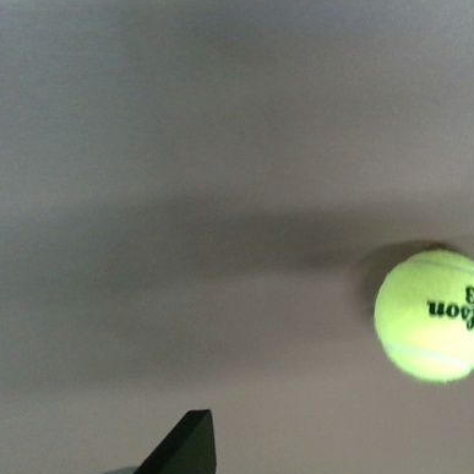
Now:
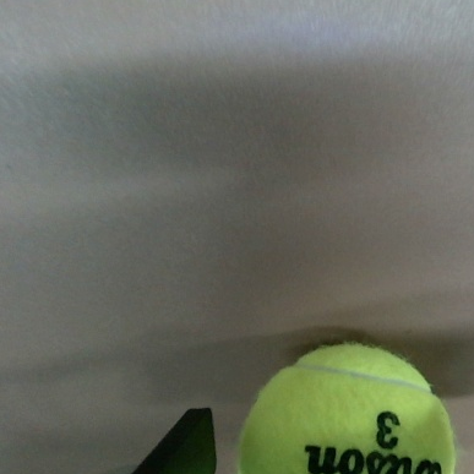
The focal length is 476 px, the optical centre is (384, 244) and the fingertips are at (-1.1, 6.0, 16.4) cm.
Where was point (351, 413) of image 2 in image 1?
[451, 286]
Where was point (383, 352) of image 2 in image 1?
[462, 256]
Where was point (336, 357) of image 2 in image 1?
[436, 256]
